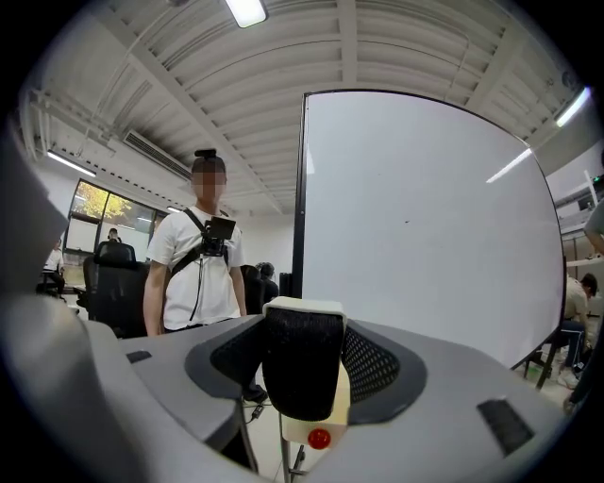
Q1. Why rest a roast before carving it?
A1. Resting lets the juices redistribute, so the meat loses less of them when cut.

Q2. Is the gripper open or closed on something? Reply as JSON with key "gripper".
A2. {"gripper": "closed"}

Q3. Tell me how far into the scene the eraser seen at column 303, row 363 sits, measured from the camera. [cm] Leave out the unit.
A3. 8.8

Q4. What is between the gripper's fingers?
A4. A cream object with a black pad

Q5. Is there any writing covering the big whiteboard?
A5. No, the whiteboard is almost completely blank.

